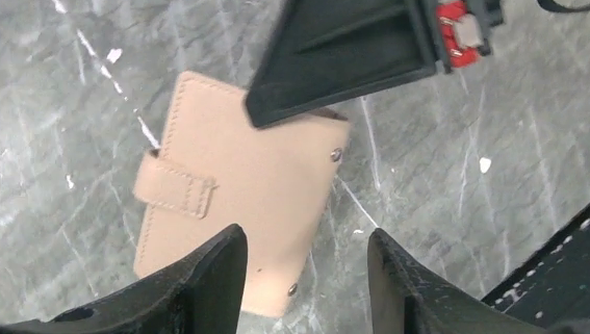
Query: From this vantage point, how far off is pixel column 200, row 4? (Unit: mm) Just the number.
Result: 274
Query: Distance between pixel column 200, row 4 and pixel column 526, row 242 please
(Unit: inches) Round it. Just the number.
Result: 10
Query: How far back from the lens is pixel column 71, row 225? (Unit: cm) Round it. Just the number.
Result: 25
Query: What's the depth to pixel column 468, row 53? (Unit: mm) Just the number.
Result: 137
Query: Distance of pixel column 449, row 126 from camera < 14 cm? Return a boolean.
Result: False
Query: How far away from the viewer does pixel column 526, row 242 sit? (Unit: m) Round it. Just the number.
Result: 0.30
